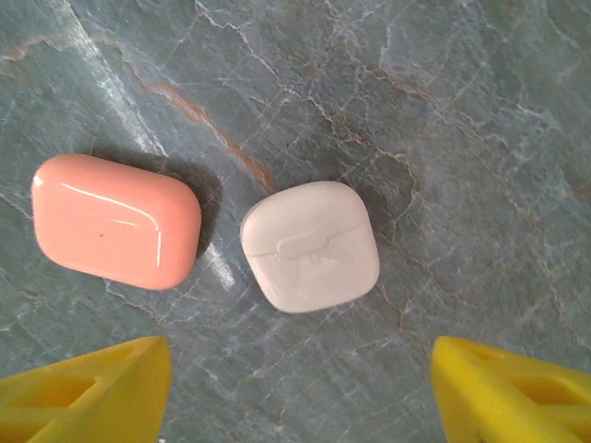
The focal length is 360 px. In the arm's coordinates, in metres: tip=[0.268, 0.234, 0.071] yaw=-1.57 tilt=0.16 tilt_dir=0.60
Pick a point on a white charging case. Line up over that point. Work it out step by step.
White charging case: at (307, 237)
Spot straight below the gripper: (309, 285)
Error right in the picture ≈ -0.001 m
Error up in the picture ≈ 0.019 m
Picture right, in the arm's axes = (cos(yaw), sin(yaw)) = (cos(-1.57), sin(-1.57)) = (0.001, -1.000)
Picture up, in the arm's axes = (-sin(yaw), cos(yaw)) = (1.000, 0.001)
Move = error right · picture right + error up · picture up = -0.001 · (0.001, -1.000) + 0.019 · (1.000, 0.001) = (0.019, 0.001) m
New position = tip + move = (0.268, 0.234) + (0.019, 0.001) = (0.287, 0.235) m
Distance to move = √(0.019² + 0.001²) = 0.019 m
Already lined up (within 0.02 m)? 0.019 < 0.02, so yes
